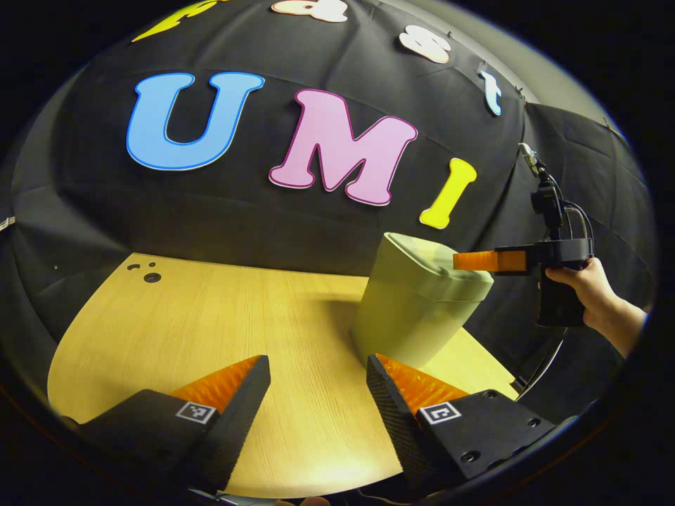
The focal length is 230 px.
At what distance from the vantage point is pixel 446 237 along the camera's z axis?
822mm

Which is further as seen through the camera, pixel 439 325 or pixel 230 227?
pixel 230 227

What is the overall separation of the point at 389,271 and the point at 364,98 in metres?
0.518

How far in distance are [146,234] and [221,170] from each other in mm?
344

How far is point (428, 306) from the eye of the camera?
35.9 cm

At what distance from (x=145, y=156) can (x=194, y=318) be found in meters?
0.482

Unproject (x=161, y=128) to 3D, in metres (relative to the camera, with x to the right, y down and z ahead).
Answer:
(-0.408, -0.349, 0.335)

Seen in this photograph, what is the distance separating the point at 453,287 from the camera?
346 mm

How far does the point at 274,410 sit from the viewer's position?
285 mm

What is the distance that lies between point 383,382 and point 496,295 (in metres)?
1.076

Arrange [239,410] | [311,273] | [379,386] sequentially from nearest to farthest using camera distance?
[239,410], [379,386], [311,273]

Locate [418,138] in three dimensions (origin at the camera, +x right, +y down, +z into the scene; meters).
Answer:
(0.257, -0.396, 0.580)

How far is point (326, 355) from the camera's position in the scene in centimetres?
45.3

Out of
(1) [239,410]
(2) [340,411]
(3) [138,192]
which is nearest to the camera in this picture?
(1) [239,410]

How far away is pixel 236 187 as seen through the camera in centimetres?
52.2

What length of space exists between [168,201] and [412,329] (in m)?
0.690

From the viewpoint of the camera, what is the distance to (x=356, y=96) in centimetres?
46.6

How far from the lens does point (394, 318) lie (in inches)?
15.77

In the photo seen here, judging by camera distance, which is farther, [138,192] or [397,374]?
[138,192]

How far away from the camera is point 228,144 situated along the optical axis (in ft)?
1.434

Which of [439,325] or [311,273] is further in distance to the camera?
[311,273]

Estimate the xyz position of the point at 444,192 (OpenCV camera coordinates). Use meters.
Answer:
(0.379, -0.241, 0.703)

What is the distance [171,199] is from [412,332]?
68.9cm
